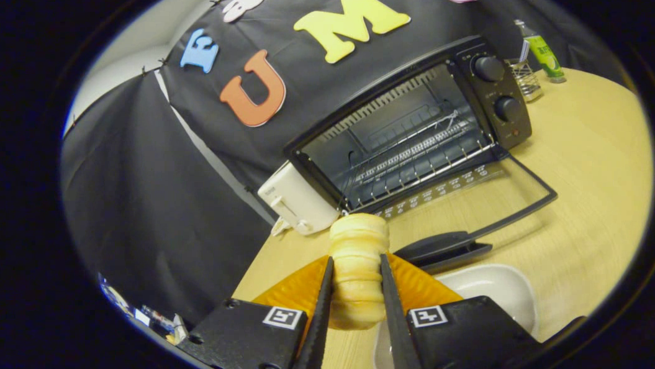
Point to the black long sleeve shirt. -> I can't tell, because I don't see any black long sleeve shirt.
How far from the camera would you say the open black toaster oven @ (x=415, y=125) is? Use a full sentence. -> The open black toaster oven @ (x=415, y=125) is at a depth of 0.413 m.
distance from camera to the surface at (x=249, y=64)? Use a full sentence. -> The range from the camera to the surface at (x=249, y=64) is 0.642 m.
